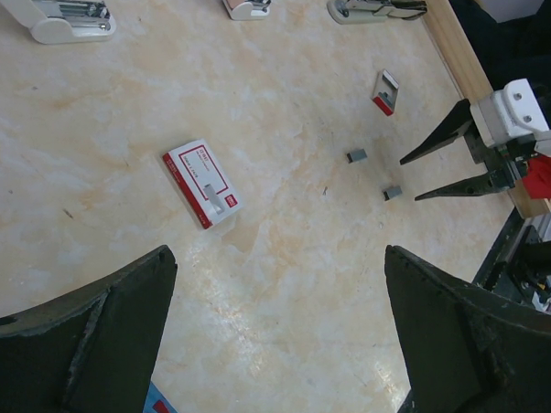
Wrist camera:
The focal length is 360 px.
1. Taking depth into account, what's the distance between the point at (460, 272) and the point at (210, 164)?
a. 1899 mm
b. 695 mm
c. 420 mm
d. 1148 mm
c. 420 mm
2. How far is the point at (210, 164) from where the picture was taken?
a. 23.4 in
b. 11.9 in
b. 11.9 in
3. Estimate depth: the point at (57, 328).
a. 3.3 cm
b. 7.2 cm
b. 7.2 cm
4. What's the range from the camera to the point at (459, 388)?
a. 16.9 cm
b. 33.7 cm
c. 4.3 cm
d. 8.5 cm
d. 8.5 cm
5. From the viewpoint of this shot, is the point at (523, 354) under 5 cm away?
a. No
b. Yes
a. No
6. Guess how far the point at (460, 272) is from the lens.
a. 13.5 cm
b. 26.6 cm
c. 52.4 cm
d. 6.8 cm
c. 52.4 cm
